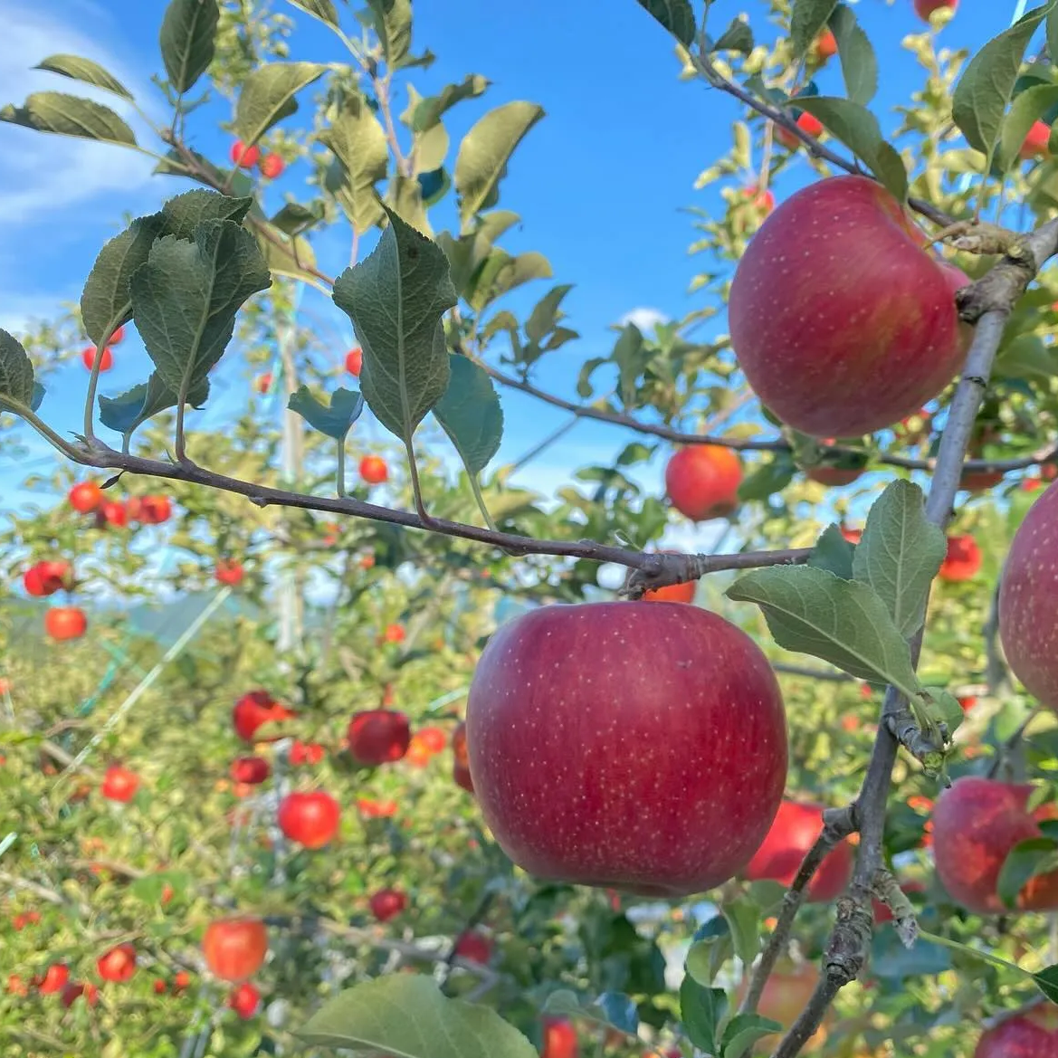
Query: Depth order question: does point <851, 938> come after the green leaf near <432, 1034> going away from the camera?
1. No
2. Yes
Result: 1. No
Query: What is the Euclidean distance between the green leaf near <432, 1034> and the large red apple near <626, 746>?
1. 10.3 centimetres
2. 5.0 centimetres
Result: 1. 10.3 centimetres
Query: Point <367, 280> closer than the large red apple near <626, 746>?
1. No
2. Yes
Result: 2. Yes
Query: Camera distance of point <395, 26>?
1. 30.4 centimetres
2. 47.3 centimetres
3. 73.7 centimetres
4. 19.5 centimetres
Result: 2. 47.3 centimetres
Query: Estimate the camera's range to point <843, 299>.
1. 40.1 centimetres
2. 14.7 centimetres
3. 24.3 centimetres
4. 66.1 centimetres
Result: 1. 40.1 centimetres
